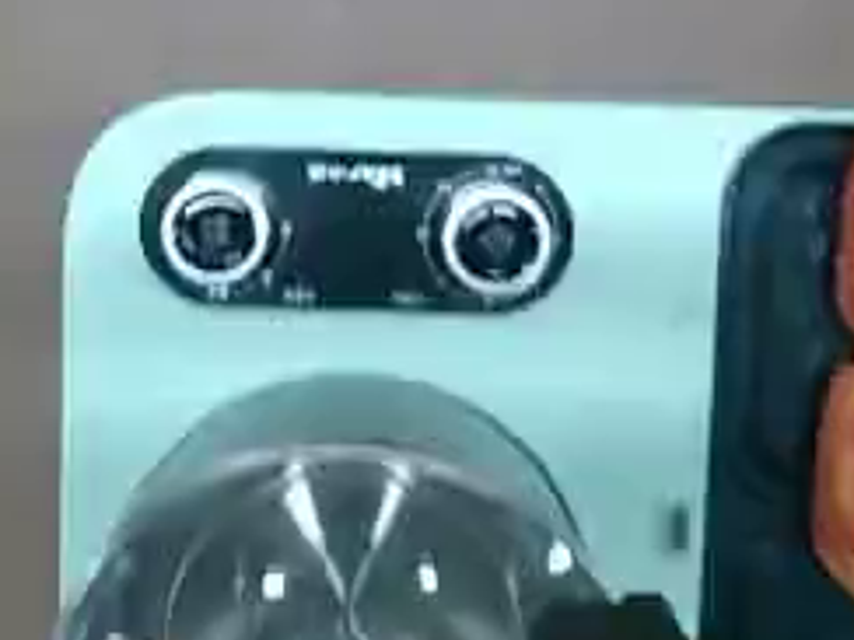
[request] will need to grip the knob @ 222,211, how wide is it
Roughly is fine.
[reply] 35 millimetres
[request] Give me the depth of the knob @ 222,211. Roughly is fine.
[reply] 427 millimetres
